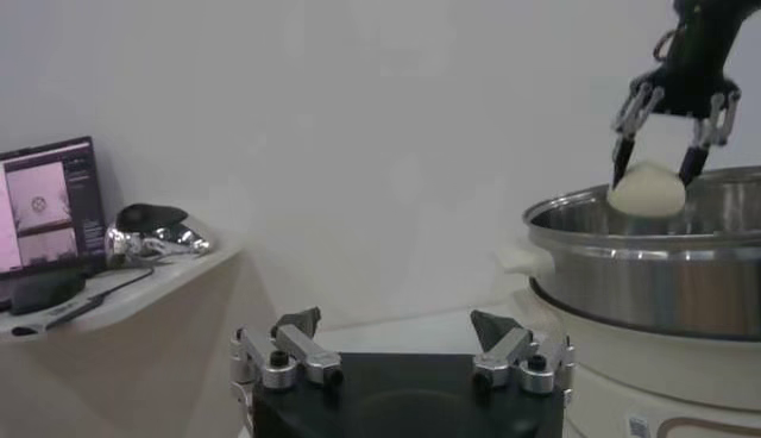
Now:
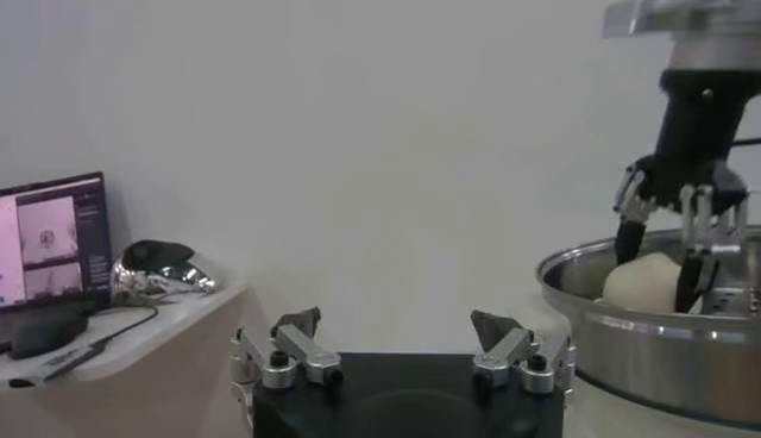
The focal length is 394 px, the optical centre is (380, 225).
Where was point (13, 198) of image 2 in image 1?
[2, 164]
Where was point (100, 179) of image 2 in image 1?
[89, 143]
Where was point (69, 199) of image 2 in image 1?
[59, 164]
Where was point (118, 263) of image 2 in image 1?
[112, 228]
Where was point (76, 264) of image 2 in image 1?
[70, 230]
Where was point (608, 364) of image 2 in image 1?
[589, 293]
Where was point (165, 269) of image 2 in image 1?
[160, 231]
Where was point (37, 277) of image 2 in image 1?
[31, 244]
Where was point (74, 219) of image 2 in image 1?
[65, 185]
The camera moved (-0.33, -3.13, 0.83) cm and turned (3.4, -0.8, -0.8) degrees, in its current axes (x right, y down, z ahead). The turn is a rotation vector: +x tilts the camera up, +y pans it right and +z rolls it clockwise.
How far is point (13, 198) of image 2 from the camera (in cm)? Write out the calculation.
In image 1: (2, 164)
Lens distortion: small
Without the rotation = (2, 164) rotated by (-3.4, 0.8, 0.8) degrees = (16, 183)
Parallax in y = 183 − 198 = -15 px
Pixels from centre = 183 − 225 = -42 px
Depth = (focal length × move down − pixels from centre × move ahead) / parallax = (394 × (-3.13) − (-42) × 0.83) / (-15) = (-1233.22 − (-34.86)) / (-15) = -1198.36 / (-15) = 79.9 cm
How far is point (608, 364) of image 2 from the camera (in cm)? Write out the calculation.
In image 1: (589, 293)
Lens distortion: small
Without the rotation = (589, 293) rotated by (-3.4, 0.8, 0.8) degrees = (598, 321)
Parallax in y = 321 − 364 = -43 px
Pixels from centre = 321 − 225 = 96 px
Depth = (focal length × move down − pixels from centre × move ahead) / parallax = (394 × (-3.13) − 96 × 0.83) / (-43) = (-1233.22 − 79.68) / (-43) = -1312.9 / (-43) = 30.5 cm
